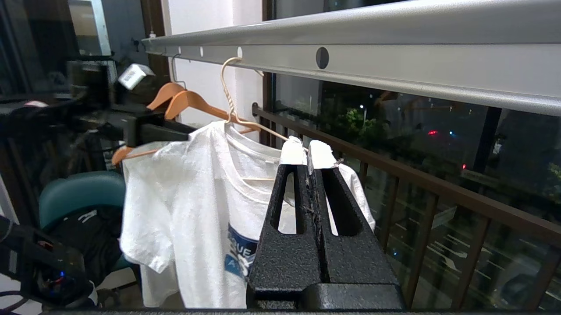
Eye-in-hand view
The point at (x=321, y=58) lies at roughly 27.1 centimetres from the camera.
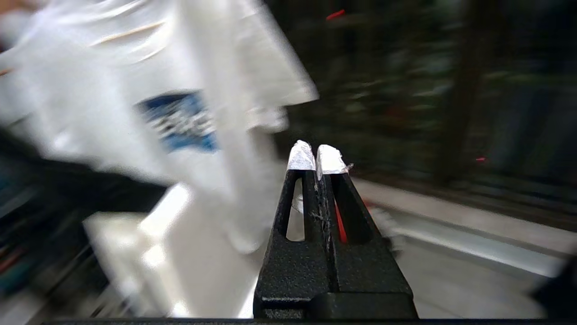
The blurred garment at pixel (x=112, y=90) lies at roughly 56.5 centimetres from the camera.
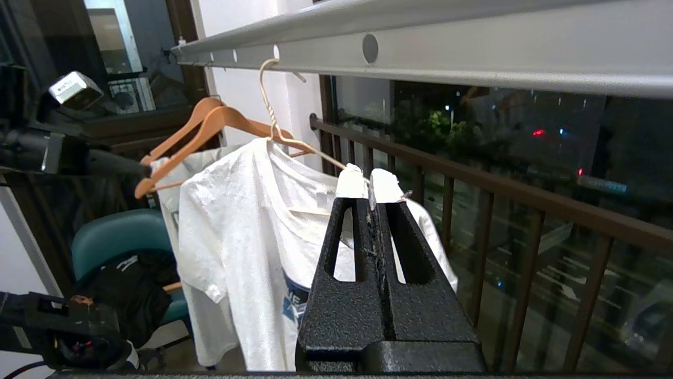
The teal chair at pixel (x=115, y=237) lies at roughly 121.0 centimetres from the camera.
